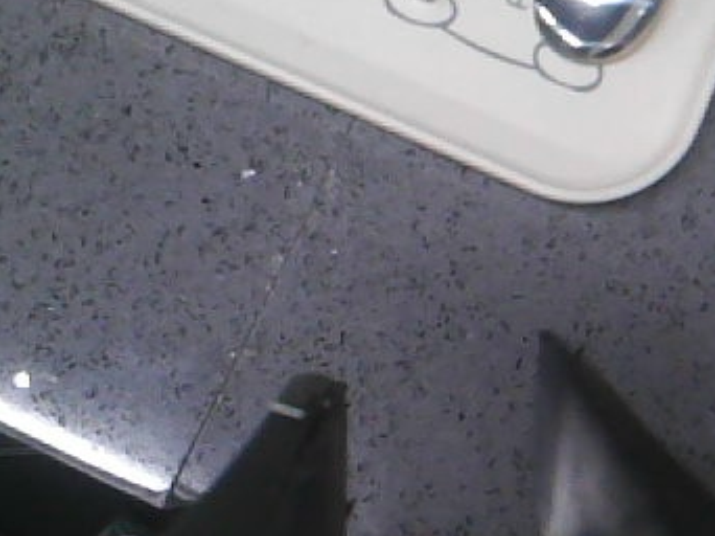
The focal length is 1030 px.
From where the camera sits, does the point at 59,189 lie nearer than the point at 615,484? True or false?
false

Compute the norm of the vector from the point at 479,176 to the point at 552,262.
~3.1cm

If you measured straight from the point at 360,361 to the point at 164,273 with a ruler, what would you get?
~5.9cm

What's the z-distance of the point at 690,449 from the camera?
~26.9cm

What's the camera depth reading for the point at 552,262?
~28.0cm

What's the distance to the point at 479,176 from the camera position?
~28.6cm

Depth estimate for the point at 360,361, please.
~27.9cm

